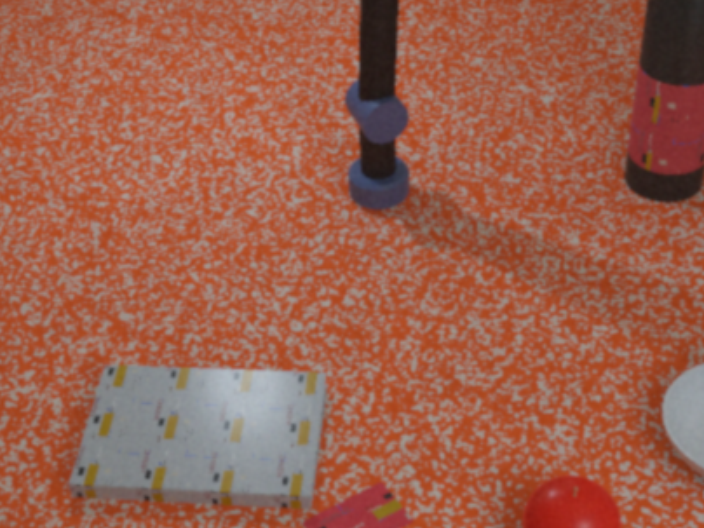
Input: What's the z-distance of the bottle @ column 680, row 72 from the camera?
1. 0.7 m 2. 0.4 m 3. 1.4 m 4. 0.2 m
Output: 3. 1.4 m
Input: Let me know the depth of pixel column 135, row 422.
1. 1.2 m 2. 0.7 m 3. 0.4 m 4. 2.2 m
Output: 1. 1.2 m
Input: What is the distance between the camera and the book @ column 203, row 436?
1. 0.4 m 2. 0.2 m 3. 1.2 m 4. 0.7 m
Output: 3. 1.2 m
Input: How far away from the viewer does the card @ column 358, row 521 sit?
1. 1.2 m 2. 1.9 m
Output: 1. 1.2 m
Input: Along the viewing direction, how far away is pixel column 690, row 16?
1. 0.7 m 2. 0.4 m 3. 1.3 m 4. 2.4 m
Output: 3. 1.3 m
Input: Compute the depth of pixel column 654, row 121 in camera coordinates.
1. 2.4 m 2. 4.1 m 3. 0.8 m 4. 1.4 m
Output: 4. 1.4 m
Input: What's the z-distance of pixel column 485, row 415 from the camera?
1. 2.2 m 2. 1.3 m
Output: 2. 1.3 m
